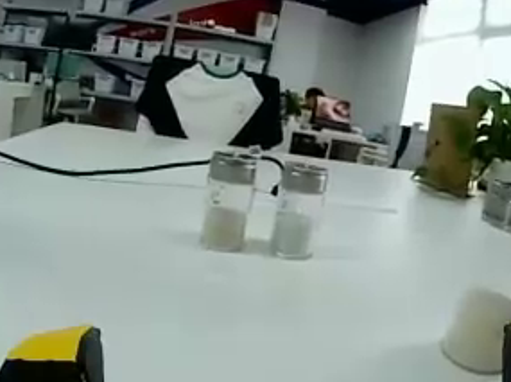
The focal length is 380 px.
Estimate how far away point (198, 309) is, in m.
0.234
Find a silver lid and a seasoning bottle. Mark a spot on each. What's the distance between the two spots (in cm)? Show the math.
Silver lid: at (300, 176), depth ≈ 35.4 cm
Seasoning bottle: at (232, 173), depth ≈ 33.7 cm
Difference across the image ≈ 6.1 cm
Depth difference = 35.4 − 33.7 = 1.7 cm
Total distance = √(difference across the image² + depth difference²) = √(6.1² + 1.7²) = 6.3 cm
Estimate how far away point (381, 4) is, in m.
4.939
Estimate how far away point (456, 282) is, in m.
0.360
